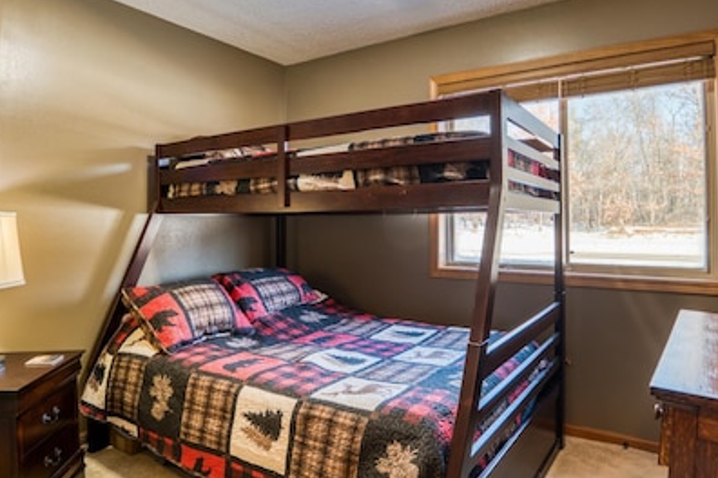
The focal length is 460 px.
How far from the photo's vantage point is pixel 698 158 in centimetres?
234

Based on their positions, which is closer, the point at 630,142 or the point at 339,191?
the point at 339,191

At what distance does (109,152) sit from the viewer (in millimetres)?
2647

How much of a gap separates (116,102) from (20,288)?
1.14 metres

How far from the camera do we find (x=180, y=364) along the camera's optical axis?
2.19m

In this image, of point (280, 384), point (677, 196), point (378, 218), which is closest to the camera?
point (280, 384)

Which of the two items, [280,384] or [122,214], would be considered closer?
[280,384]

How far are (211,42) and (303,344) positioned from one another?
7.20ft

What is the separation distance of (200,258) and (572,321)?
2376 mm

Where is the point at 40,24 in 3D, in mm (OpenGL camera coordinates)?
(-1632, 1110, -2331)

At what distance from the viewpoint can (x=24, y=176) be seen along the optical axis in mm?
2296

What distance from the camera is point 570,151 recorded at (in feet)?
8.69

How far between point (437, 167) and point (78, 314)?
6.78ft

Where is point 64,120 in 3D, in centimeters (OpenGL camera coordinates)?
(-156, 64, -244)

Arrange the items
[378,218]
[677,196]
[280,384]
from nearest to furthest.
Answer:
1. [280,384]
2. [677,196]
3. [378,218]

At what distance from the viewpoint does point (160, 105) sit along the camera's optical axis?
2.90m

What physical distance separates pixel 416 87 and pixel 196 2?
57.5 inches

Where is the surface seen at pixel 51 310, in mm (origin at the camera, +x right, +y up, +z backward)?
(-1565, -356, -2395)

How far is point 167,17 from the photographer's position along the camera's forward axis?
284 centimetres

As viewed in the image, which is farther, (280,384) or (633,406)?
(633,406)

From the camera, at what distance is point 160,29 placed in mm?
2871

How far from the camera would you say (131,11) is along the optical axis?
2.71m

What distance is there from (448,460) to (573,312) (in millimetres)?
1531
